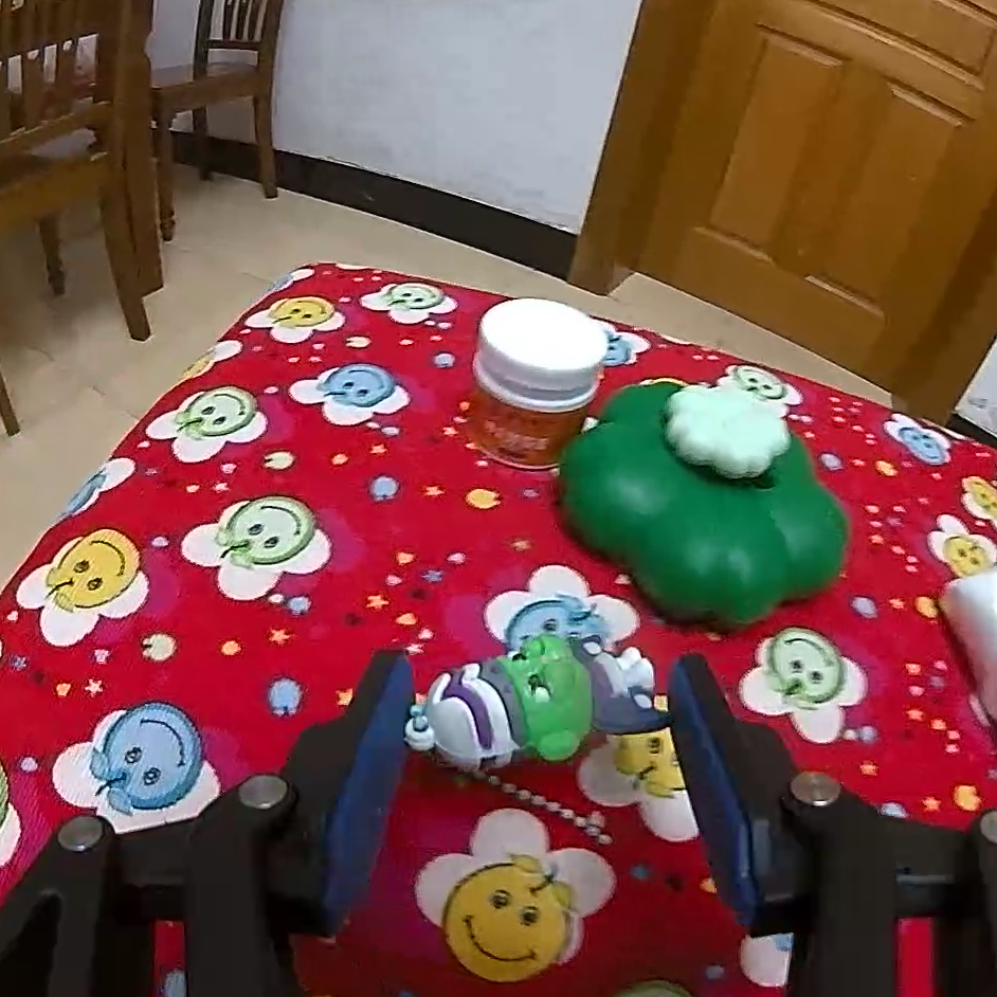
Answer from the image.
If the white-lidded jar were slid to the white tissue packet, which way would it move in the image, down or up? down
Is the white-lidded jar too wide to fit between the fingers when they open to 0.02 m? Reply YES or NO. YES
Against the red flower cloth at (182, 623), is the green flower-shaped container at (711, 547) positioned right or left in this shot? right
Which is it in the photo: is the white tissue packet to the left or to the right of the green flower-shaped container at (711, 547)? right
